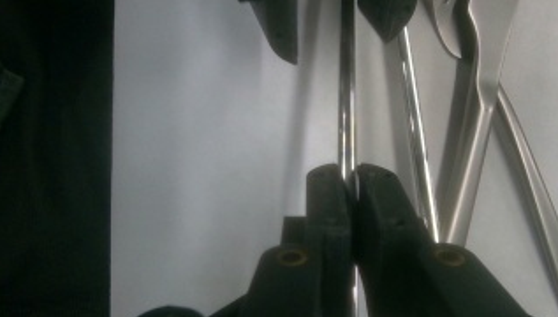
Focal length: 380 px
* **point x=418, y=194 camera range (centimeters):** 14.9
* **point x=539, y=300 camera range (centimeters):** 15.5
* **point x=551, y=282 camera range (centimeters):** 15.5
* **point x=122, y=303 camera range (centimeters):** 14.2
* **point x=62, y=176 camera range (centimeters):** 20.3
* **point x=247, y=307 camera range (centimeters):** 5.6
